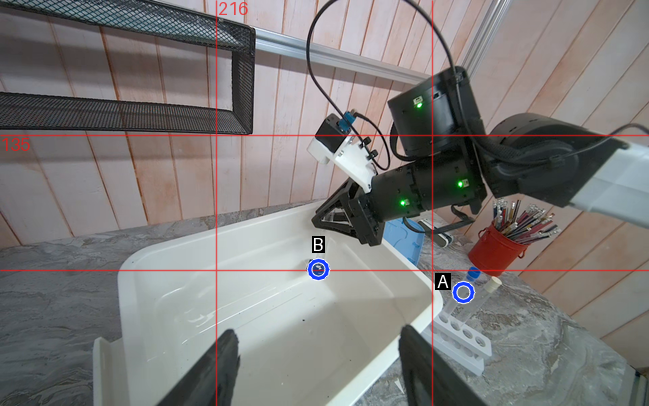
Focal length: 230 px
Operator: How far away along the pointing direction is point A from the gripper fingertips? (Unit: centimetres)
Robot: 22.1cm
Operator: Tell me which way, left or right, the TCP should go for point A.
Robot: right
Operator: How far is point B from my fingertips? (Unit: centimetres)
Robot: 32.7cm
